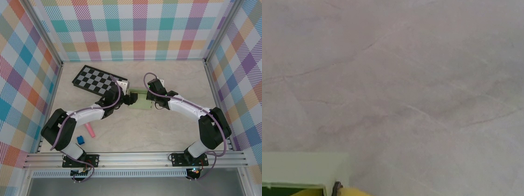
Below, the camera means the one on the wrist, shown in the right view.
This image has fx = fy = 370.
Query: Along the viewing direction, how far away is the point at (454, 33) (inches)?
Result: ~8.7 inches
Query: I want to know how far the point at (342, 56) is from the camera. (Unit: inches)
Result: ~8.7 inches
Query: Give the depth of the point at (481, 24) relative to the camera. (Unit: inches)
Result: ~8.8 inches
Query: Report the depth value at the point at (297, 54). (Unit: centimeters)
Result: ~22.3 centimeters
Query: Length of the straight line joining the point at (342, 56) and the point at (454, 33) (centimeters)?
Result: ~6.8 centimeters
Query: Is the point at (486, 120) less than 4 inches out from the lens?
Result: No
